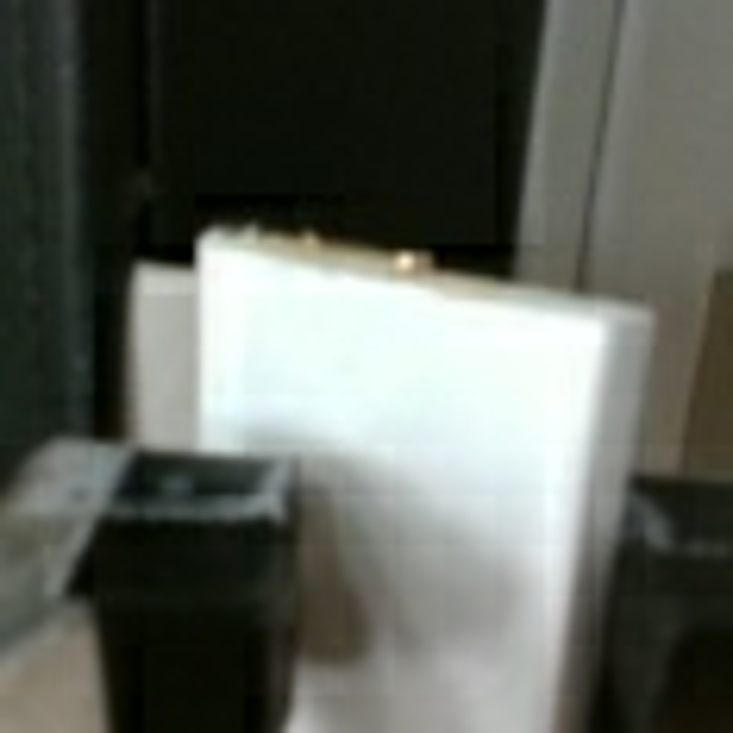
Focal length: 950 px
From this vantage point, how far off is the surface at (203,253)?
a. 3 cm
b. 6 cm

b.

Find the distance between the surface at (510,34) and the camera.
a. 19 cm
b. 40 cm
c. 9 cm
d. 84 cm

c.

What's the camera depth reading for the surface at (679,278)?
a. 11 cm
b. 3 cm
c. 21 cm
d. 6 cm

a.

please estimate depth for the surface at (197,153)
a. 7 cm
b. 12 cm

a.

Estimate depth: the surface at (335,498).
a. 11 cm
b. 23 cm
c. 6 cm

c.

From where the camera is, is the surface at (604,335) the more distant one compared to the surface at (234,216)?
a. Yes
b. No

b.

